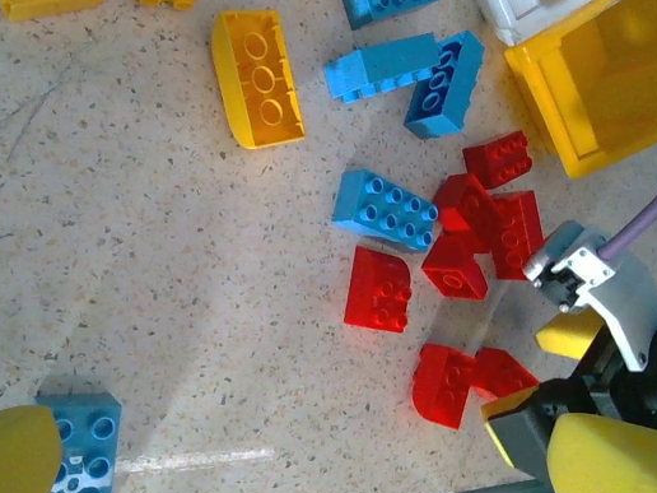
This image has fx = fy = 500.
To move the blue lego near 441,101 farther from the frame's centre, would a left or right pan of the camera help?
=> left
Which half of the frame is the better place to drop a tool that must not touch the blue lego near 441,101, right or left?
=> left
